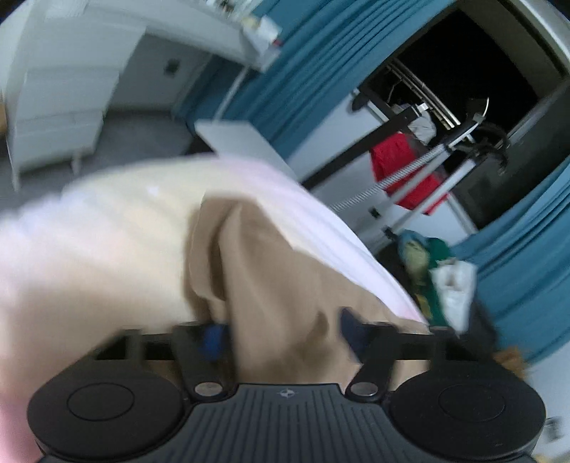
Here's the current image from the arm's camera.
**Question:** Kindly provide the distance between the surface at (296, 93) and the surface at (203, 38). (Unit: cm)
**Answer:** 62.4 centimetres.

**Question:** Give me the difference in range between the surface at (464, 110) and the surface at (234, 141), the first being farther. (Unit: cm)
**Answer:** 39.5 centimetres.

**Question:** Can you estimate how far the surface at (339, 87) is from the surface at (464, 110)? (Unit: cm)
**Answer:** 84.3 centimetres.

